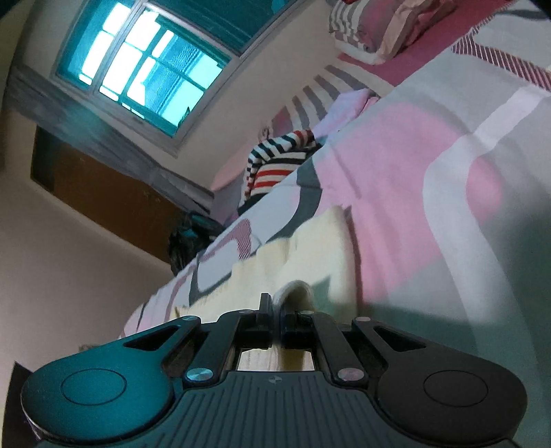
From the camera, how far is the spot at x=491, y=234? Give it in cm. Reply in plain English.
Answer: Around 9.2 cm.
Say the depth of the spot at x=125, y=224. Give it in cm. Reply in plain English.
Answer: I'd estimate 219.9 cm.
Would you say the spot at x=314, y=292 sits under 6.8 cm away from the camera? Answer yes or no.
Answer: no
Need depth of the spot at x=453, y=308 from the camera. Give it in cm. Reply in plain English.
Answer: Its depth is about 9.5 cm.
